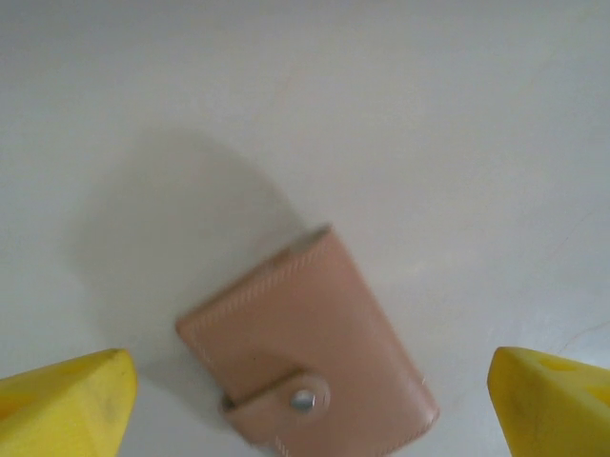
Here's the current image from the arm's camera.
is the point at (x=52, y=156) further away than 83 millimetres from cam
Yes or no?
Yes.

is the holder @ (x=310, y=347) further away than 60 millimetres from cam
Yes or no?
Yes.

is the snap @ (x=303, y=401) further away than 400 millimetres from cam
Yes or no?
No.

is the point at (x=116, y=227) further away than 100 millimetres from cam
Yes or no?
Yes.

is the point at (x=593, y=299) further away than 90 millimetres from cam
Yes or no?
Yes.

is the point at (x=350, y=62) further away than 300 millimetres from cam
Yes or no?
No.

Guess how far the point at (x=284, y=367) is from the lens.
155 millimetres.

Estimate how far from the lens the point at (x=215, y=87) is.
142 millimetres.

